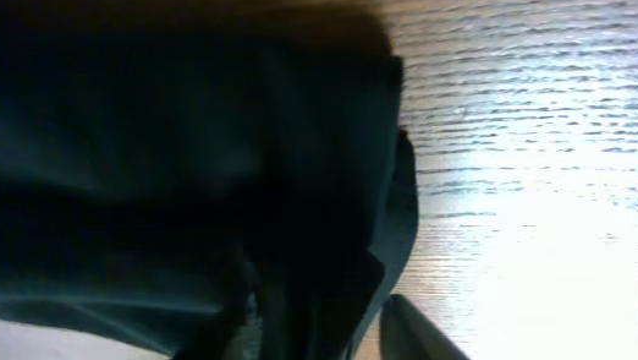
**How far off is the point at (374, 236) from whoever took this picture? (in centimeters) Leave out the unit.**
11.6

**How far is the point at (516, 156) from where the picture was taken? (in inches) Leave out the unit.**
4.3

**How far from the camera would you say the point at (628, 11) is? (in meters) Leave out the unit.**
0.084

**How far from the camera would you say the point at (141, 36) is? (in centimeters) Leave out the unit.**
9.9

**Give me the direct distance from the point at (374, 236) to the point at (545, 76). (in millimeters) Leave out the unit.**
61

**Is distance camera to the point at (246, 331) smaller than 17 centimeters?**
Yes.

